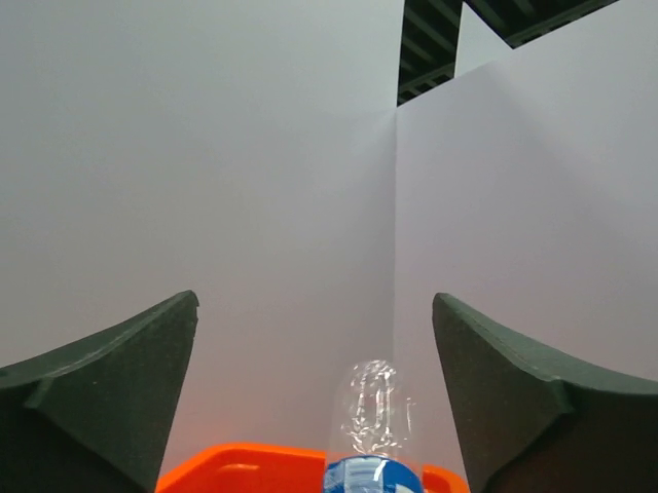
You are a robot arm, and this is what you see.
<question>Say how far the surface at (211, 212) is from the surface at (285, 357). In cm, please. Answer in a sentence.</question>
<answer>The direct distance between the surface at (211, 212) and the surface at (285, 357) works out to 22.5 centimeters.</answer>
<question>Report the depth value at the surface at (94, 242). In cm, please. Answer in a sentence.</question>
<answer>The surface at (94, 242) sits 41.7 centimeters from the camera.</answer>
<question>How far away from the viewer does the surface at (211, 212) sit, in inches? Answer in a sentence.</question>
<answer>In camera coordinates, the surface at (211, 212) has a depth of 19.8 inches.</answer>
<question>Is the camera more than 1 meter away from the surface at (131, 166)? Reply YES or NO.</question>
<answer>NO.</answer>
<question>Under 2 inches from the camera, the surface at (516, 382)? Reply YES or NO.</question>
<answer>NO.</answer>
